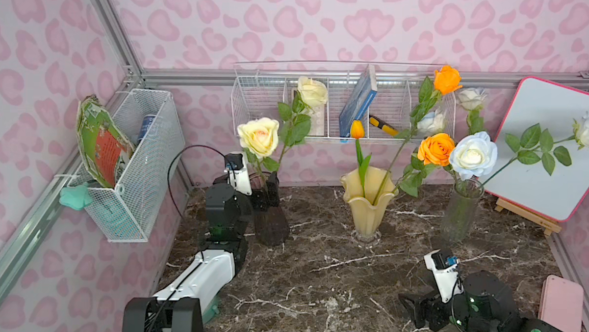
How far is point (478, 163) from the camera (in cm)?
67.3
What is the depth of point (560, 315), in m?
0.906
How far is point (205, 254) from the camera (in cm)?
65.8
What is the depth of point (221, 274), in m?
0.630
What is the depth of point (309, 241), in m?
1.093
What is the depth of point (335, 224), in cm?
113.0
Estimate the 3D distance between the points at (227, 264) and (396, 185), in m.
0.443
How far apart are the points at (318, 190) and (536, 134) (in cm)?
66.1
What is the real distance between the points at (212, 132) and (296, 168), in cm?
28.3
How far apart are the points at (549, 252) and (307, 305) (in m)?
0.706
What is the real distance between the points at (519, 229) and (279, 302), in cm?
73.8
